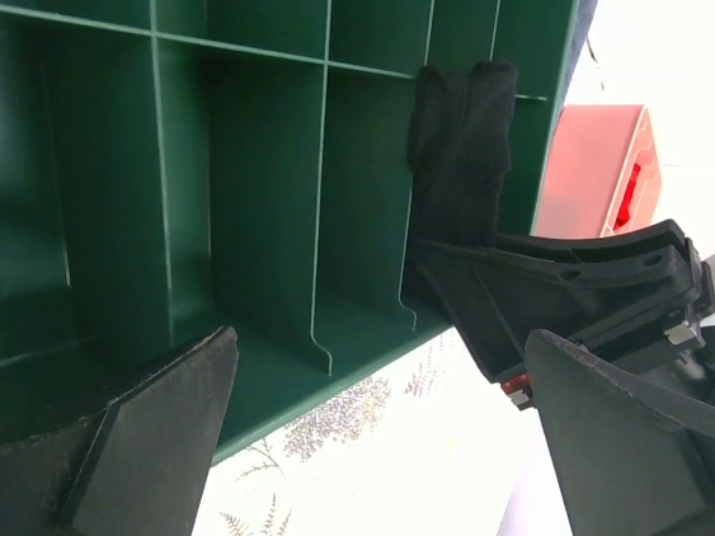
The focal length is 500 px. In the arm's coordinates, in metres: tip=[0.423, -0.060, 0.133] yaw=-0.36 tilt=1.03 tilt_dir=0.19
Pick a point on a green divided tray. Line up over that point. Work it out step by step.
Green divided tray: pixel (198, 172)
Going straight down, the gripper lands at: (171, 262)
Offset right in the picture ~ 0.017 m
Offset up in the picture ~ 0.034 m
Picture right, in the arm's axes = (cos(yaw), sin(yaw)) = (cos(-0.36), sin(-0.36)) = (0.936, -0.352)
Picture up, in the arm's axes = (-sin(yaw), cos(yaw)) = (0.352, 0.936)
Move = offset right * picture right + offset up * picture up = 0.017 * (0.936, -0.352) + 0.034 * (0.352, 0.936) = (0.028, 0.026) m
Goal = tip + move = (0.423, -0.060) + (0.028, 0.026) = (0.451, -0.034) m
Length of the move = sqrt(0.028**2 + 0.026**2) = 0.038 m
Lined up to begin with (within 0.02 m)? 0.038 >= 0.02, so no
